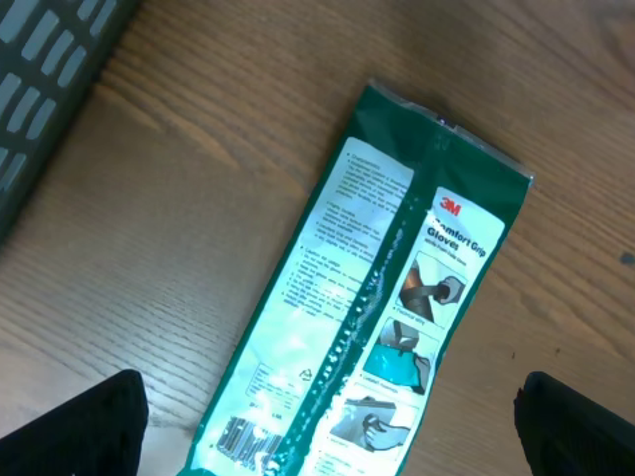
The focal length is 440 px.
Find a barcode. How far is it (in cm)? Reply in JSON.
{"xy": [249, 443], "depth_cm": 28.0}
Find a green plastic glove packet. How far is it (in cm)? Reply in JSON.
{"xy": [312, 420], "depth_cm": 28.1}
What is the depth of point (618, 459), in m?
0.063
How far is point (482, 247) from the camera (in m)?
0.303
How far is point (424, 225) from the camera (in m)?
0.289
